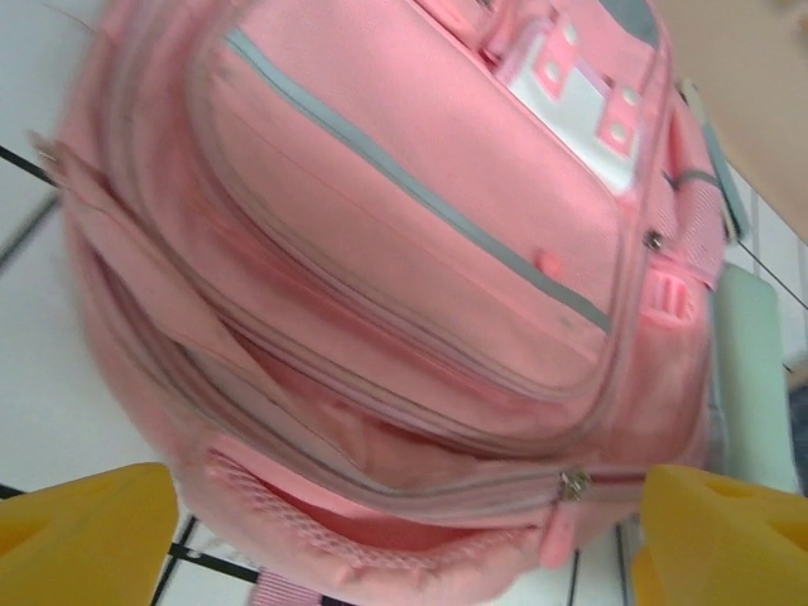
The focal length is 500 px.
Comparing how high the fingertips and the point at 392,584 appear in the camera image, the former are higher.
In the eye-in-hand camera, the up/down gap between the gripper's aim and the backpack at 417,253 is 0.4 cm up.
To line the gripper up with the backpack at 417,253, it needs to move 0.4 cm right.
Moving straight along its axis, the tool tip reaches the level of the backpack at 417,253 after 11.4 cm.
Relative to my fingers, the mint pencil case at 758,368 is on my right.
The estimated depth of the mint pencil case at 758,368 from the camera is 34.5 cm.
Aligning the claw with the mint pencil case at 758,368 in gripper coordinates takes 24.6 cm right and 12.0 cm down.
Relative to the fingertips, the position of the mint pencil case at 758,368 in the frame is higher.
